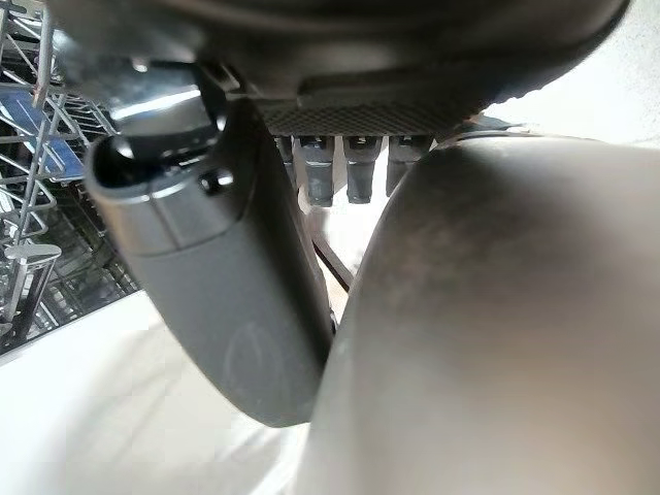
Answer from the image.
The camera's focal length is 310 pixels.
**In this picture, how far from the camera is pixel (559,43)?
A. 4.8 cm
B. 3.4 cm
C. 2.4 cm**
A.

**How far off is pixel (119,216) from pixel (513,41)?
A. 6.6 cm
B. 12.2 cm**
A.

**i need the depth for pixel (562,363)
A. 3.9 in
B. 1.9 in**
B.

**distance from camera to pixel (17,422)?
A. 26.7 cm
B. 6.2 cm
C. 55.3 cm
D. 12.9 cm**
A.

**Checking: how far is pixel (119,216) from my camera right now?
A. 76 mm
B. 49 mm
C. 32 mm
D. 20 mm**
B.

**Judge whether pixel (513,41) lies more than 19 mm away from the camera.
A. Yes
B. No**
A.

